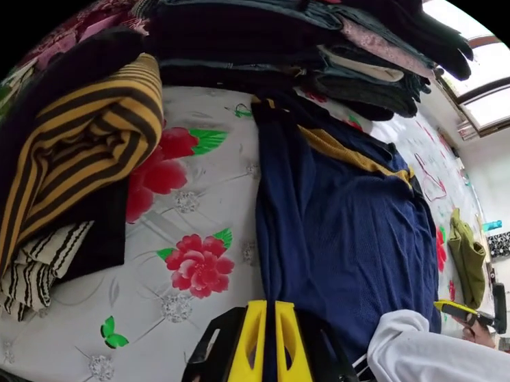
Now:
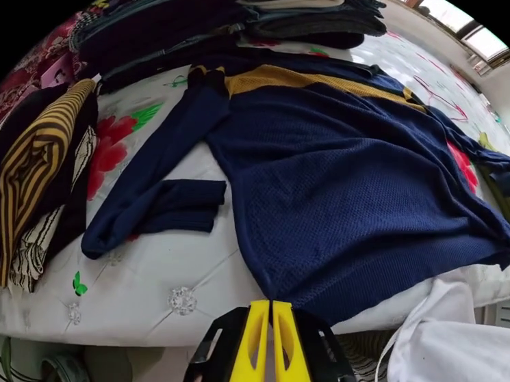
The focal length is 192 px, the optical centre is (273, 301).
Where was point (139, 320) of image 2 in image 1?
hidden
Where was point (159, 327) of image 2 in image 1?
out of view
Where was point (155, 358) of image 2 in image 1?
out of view
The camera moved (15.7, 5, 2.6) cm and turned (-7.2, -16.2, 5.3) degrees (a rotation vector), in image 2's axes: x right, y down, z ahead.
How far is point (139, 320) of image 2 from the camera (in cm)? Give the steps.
Match in image 1: hidden, so can't triangulate
Depth by eye ≈ 20.5 cm
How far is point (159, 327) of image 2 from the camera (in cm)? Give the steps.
Match in image 1: out of view, so can't triangulate
Depth by eye ≈ 21.1 cm
